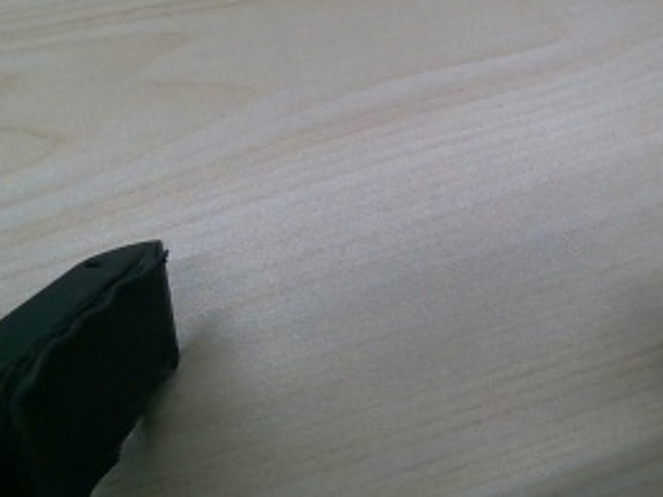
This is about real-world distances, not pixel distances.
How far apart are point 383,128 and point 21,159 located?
0.097m

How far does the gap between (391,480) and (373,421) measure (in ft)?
0.042

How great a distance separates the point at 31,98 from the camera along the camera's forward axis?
16.3 centimetres

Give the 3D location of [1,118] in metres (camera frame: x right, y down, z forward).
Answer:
(-0.090, -0.036, 0.161)

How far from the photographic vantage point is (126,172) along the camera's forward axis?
0.152 m

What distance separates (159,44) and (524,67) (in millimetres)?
107

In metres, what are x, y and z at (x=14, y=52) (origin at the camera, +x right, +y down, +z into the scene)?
(-0.092, -0.057, 0.170)

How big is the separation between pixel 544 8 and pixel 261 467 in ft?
0.495

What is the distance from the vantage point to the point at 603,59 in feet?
0.507

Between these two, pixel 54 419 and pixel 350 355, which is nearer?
pixel 54 419

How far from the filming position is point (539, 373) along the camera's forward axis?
12.5 centimetres

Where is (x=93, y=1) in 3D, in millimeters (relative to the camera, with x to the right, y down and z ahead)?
(-72, -75, 175)

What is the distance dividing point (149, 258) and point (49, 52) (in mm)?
111

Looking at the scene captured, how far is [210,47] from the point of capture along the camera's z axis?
0.165 m

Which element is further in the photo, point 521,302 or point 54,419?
point 521,302

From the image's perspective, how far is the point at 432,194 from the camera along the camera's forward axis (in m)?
0.143

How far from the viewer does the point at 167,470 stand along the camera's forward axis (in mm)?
126

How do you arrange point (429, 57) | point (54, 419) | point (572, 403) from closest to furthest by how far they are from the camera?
point (54, 419) < point (572, 403) < point (429, 57)

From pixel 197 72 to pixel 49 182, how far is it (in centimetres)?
4.9

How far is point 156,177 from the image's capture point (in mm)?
151

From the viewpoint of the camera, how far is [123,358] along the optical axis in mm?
84

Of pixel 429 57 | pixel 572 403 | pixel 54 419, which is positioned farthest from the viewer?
pixel 429 57

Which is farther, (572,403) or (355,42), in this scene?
(355,42)
